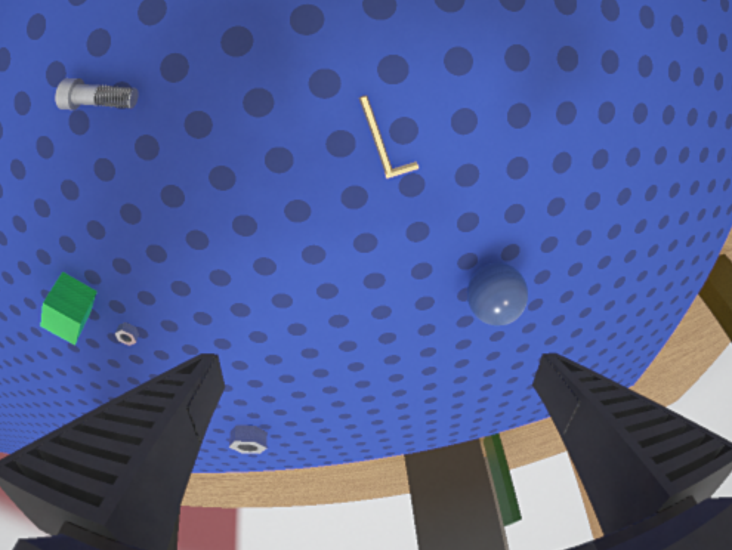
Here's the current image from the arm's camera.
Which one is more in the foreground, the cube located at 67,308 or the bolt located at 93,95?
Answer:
The bolt
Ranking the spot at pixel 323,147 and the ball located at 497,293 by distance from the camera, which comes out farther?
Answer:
The ball located at 497,293
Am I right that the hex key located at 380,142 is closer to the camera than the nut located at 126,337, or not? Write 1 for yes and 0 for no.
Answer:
1
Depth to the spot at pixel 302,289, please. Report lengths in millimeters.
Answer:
214 millimeters
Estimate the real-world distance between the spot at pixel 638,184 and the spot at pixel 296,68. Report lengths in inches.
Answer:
8.8 inches
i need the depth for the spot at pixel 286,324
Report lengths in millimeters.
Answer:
234 millimeters
